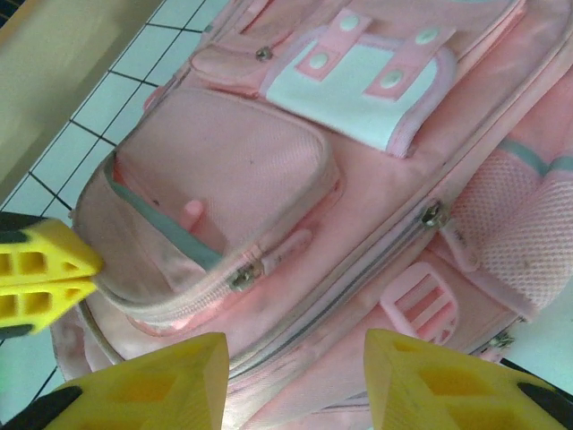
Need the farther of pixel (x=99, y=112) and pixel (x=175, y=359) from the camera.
pixel (x=99, y=112)

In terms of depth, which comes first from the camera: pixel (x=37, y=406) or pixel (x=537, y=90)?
pixel (x=37, y=406)

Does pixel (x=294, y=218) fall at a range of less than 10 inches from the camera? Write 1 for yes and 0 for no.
1

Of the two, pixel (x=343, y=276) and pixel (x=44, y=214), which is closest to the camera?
pixel (x=343, y=276)

